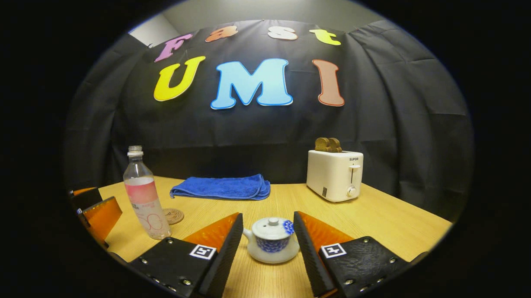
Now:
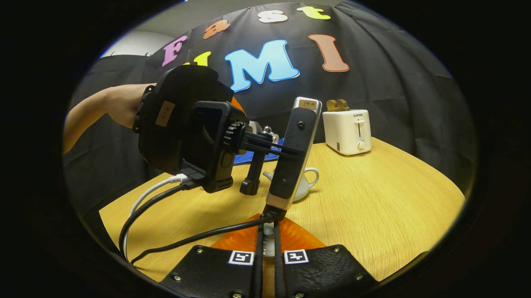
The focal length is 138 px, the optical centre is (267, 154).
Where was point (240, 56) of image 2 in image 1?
[233, 68]
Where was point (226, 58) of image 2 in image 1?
[218, 67]
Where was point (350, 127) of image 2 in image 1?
[343, 172]
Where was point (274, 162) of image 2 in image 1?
[248, 203]
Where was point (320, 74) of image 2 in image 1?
[313, 105]
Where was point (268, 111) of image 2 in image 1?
[245, 139]
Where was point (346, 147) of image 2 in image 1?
[334, 193]
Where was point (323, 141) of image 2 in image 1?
[303, 181]
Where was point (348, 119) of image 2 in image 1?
[343, 163]
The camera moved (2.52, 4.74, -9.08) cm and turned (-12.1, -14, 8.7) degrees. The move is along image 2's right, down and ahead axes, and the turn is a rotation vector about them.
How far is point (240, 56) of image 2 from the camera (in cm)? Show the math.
Same point in image 1: (233, 68)
Lens distortion: too large to triangulate
Depth by eye ≈ 52.8 cm
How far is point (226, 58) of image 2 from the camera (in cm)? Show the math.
Same point in image 1: (218, 67)
Lens distortion: too large to triangulate
Depth by eye ≈ 53.9 cm
